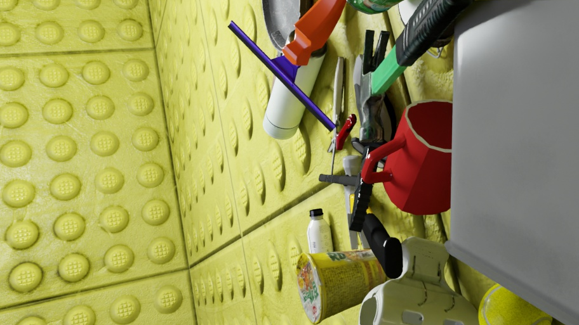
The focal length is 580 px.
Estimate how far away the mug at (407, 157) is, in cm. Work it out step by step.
Edges: (418, 102), (418, 215)
Actual size across the line of sight ≈ 11.8 cm
Size in the image = 215 − 102 = 113 px
Distance = focal length × actual size ÷ size in the image = 580 × 11.8 ÷ 113 = 60.6 cm
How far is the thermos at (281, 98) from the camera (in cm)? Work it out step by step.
Edges: (316, 51), (284, 139)
Actual size across the line of sight ≈ 16.2 cm
Size in the image = √((316 − 284)² + (139 − 51)²) = 94 px
Distance = focal length × actual size ÷ size in the image = 580 × 16.2 ÷ 94 = 100.0 cm
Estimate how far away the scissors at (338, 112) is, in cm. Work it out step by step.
Edges: (342, 56), (333, 173)
Actual size across the line of sight ≈ 17.8 cm
Size in the image = √((342 − 333)² + (173 − 56)²) = 117 px
Distance = focal length × actual size ÷ size in the image = 580 × 17.8 ÷ 117 = 88.2 cm
